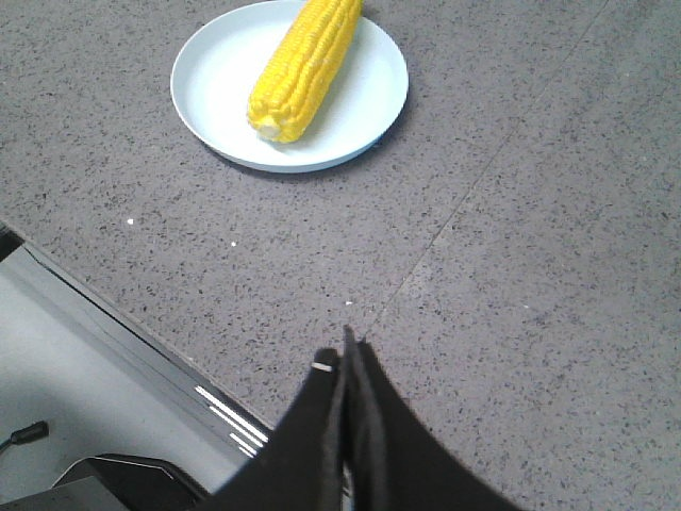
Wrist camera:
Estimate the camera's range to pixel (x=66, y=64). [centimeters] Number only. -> 44
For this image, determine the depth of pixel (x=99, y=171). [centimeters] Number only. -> 38
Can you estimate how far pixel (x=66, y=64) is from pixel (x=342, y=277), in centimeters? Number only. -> 30
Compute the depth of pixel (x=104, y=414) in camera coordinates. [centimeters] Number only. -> 114
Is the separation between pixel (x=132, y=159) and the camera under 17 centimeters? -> no
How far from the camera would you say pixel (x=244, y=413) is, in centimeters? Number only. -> 31
